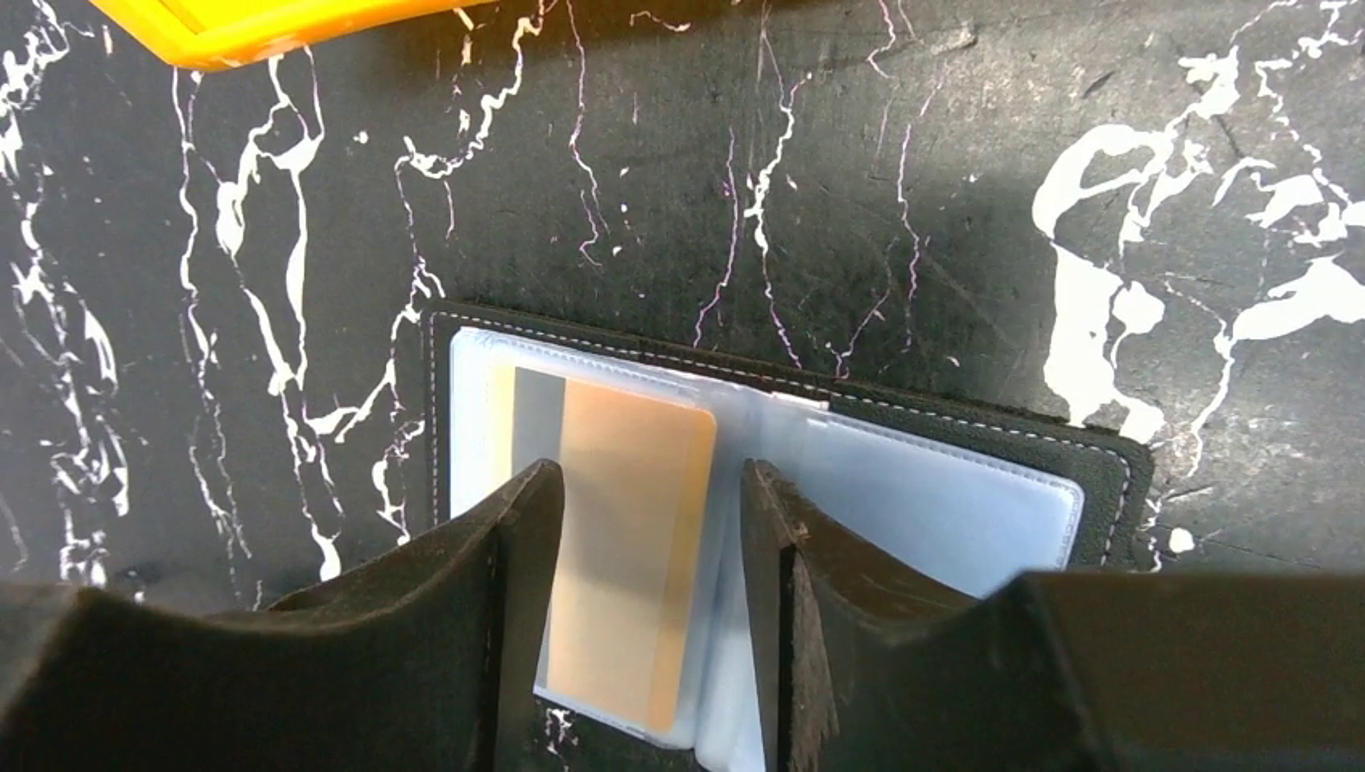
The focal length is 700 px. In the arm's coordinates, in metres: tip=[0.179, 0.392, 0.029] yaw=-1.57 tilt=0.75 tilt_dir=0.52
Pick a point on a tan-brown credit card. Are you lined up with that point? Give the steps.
Tan-brown credit card: pixel (631, 531)
Going straight down, the gripper lands at: (658, 467)
Gap right in the picture: about -0.007 m
Gap up in the picture: about -0.016 m
Picture right, in the arm's axes = (cos(yaw), sin(yaw)) = (cos(-1.57), sin(-1.57)) = (0.001, -1.000)
Picture up, in the arm's axes = (-sin(yaw), cos(yaw)) = (1.000, 0.001)
Move = gap right * picture right + gap up * picture up = -0.007 * (0.001, -1.000) + (-0.016) * (1.000, 0.001) = (-0.016, 0.007) m
Goal = tip + move = (0.179, 0.392) + (-0.016, 0.007) = (0.163, 0.399) m
Distance to move = sqrt((-0.016)^2 + 0.007^2) = 0.017 m
Lined up (within 0.02 m)? 0.017 < 0.02, so yes
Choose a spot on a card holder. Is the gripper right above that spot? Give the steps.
Card holder: pixel (950, 507)
Going straight down, the gripper lands at: (658, 467)
Gap right in the picture: about 0.061 m
Gap up in the picture: about -0.001 m
Picture right, in the arm's axes = (cos(yaw), sin(yaw)) = (cos(-1.57), sin(-1.57)) = (0.001, -1.000)
Picture up, in the arm's axes = (-sin(yaw), cos(yaw)) = (1.000, 0.001)
Move = gap right * picture right + gap up * picture up = 0.061 * (0.001, -1.000) + (-0.001) * (1.000, 0.001) = (-0.001, -0.061) m
Goal = tip + move = (0.179, 0.392) + (-0.001, -0.061) = (0.178, 0.331) m
Distance to move = sqrt((-0.001)^2 + (-0.061)^2) = 0.061 m
Lined up (within 0.02 m)? 0.061 >= 0.02, so no
